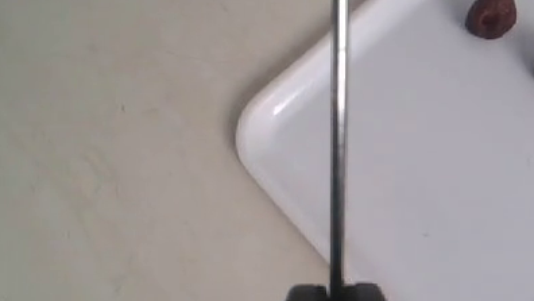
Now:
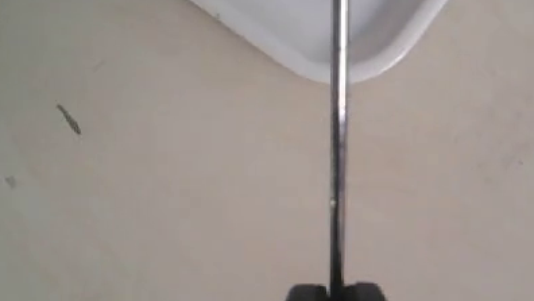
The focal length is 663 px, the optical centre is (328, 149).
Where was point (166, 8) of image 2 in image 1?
out of view
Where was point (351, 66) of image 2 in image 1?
out of view
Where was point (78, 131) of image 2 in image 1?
out of view
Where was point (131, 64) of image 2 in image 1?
out of view
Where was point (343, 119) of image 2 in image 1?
out of view
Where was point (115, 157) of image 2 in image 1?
out of view
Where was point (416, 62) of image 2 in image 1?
out of view
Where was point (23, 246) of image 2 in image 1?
out of view
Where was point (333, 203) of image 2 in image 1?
out of view
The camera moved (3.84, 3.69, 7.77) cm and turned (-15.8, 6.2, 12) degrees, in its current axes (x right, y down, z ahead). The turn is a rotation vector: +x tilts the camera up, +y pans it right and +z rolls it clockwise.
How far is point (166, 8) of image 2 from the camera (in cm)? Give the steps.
Same point in image 1: out of view, so can't triangulate
Depth by eye ≈ 24.9 cm
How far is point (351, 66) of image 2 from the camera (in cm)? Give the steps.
Same point in image 1: out of view, so can't triangulate
Depth by eye ≈ 23.5 cm
